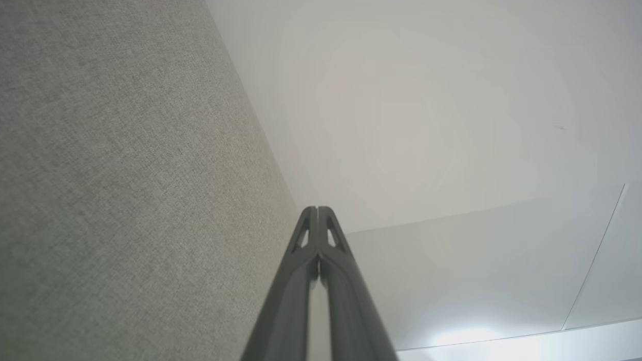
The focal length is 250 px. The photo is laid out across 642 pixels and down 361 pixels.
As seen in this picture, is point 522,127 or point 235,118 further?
point 522,127

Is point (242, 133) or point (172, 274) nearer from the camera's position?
point (172, 274)

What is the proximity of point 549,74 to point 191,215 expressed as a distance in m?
0.620

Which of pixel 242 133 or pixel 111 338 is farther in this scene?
pixel 242 133

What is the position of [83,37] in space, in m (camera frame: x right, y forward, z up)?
(-0.144, 0.149, 0.087)

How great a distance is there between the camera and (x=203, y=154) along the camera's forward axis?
23.4 cm

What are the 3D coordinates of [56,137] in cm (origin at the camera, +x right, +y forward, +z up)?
(-13.3, 12.3, 2.2)

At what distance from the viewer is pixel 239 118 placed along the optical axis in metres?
0.343

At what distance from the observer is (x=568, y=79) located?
44.8cm

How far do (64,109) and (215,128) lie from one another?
14.5 cm

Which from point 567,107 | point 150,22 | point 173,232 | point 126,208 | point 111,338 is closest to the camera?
point 111,338

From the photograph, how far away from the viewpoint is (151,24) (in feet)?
0.699

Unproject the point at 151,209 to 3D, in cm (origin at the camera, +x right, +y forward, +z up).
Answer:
(-11.2, 16.5, -1.9)

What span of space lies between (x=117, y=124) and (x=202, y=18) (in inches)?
9.26

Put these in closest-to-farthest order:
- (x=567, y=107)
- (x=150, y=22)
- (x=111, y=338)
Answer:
(x=111, y=338) < (x=150, y=22) < (x=567, y=107)

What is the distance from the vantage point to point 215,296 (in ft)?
0.658

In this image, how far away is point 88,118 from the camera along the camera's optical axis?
140mm

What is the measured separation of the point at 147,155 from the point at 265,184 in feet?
0.649

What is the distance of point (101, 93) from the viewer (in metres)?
0.152

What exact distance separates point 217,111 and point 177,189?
0.417ft

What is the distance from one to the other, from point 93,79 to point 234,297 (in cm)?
19.1

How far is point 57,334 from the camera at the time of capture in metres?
0.104

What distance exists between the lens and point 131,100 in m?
0.171
